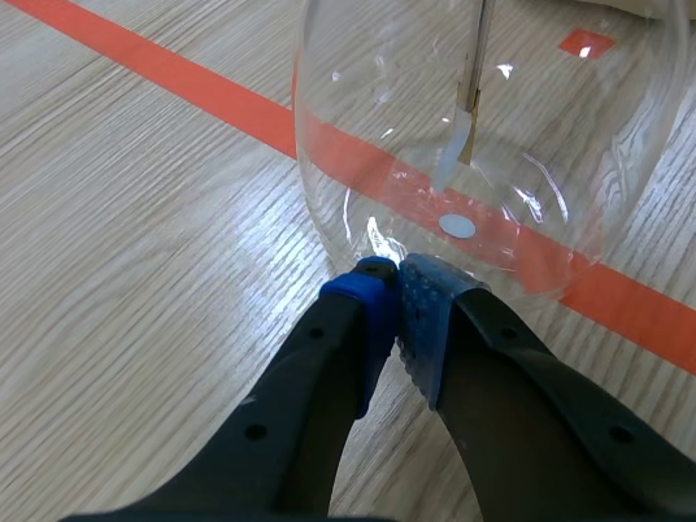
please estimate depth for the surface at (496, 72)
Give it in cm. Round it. About 21 centimetres from the camera.
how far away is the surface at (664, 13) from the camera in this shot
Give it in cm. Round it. I'd estimate 22 centimetres.
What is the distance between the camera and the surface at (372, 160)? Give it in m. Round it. That's 0.23 metres.
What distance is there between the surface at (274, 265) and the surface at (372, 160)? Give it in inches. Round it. About 3 inches.
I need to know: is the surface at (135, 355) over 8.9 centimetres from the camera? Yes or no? yes
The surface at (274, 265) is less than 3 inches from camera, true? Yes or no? no
